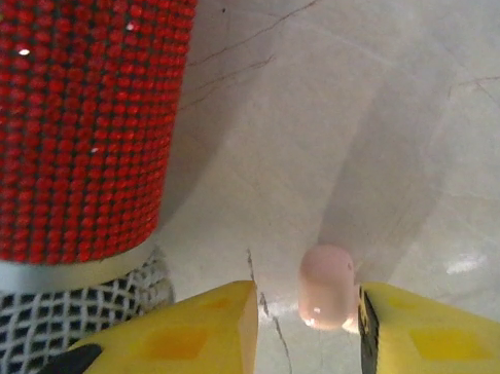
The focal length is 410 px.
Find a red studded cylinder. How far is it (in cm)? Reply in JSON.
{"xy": [80, 78], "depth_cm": 6.5}
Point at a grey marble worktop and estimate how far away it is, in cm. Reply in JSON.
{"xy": [470, 57], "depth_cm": 9.4}
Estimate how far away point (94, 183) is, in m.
0.071
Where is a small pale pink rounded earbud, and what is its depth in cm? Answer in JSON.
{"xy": [327, 289], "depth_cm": 10.2}
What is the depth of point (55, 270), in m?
0.072
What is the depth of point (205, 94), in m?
0.100
